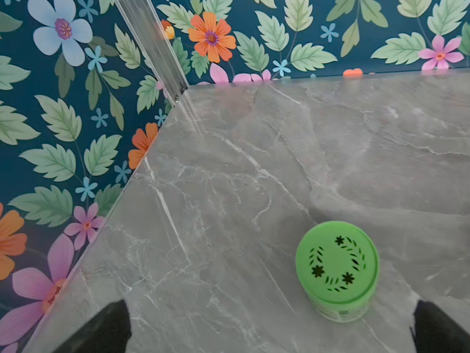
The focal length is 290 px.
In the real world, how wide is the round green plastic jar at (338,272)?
Around 6.6 centimetres
